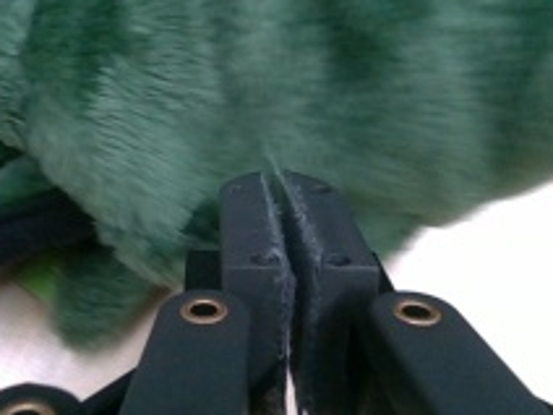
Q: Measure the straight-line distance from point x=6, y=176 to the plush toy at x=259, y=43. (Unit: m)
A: 0.058m
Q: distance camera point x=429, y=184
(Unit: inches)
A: 3.6in
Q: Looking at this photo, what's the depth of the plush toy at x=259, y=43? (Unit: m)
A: 0.088m
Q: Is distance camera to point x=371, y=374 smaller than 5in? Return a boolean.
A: true
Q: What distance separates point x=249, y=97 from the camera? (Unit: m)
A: 0.090m
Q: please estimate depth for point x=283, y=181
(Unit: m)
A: 0.094m
